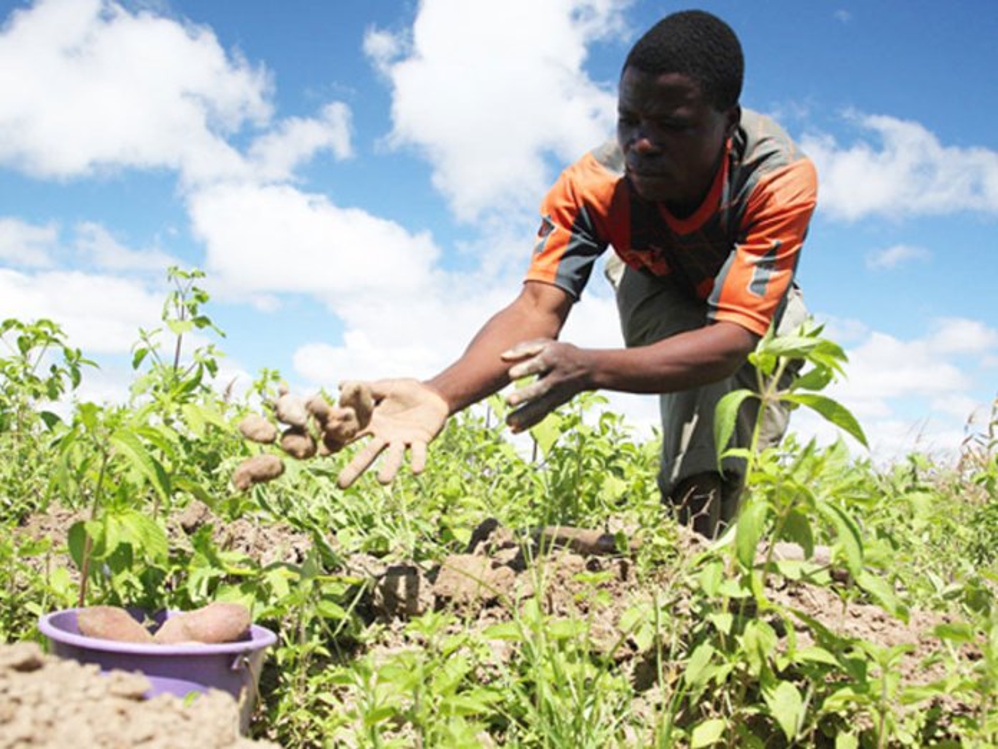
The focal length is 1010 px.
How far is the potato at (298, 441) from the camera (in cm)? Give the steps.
Endpoints: (280, 443), (315, 443)
True span ~ 8.1 cm
Span in pixels = 315 - 280 = 35 px
Distance from the camera = focal length * true span / span in pixels = 1010 * 8.1 / 35 = 233.7 cm
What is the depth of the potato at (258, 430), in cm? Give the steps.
Endpoints: (238, 428), (276, 428)
True span ~ 8.6 cm
Span in pixels = 276 - 238 = 38 px
Distance from the camera = focal length * true span / span in pixels = 1010 * 8.6 / 38 = 228.6 cm
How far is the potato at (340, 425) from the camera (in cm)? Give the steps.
Endpoints: (342, 407), (342, 444)
True span ~ 8.5 cm
Span in pixels = 444 - 407 = 37 px
Distance from the camera = focal length * true span / span in pixels = 1010 * 8.5 / 37 = 232.0 cm
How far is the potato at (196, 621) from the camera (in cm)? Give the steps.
Endpoints: (161, 625), (251, 624)
True span ~ 17.8 cm
Span in pixels = sqrt((251 - 161)**2 + (625 - 624)**2) = 90 px
Distance from the camera = focal length * true span / span in pixels = 1010 * 17.8 / 90 = 199.8 cm
